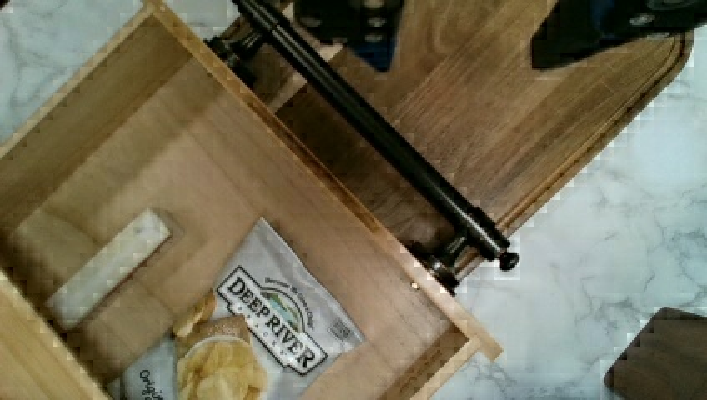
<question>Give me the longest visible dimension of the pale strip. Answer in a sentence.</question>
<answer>The length of the pale strip is about 11.5 centimetres.</answer>
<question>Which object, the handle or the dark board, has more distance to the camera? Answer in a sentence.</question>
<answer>Checking the handle against the dark board, the farther from the camera turns out to be the dark board.</answer>
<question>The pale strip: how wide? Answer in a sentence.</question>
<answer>The pale strip has a width of 3.1 centimetres.</answer>
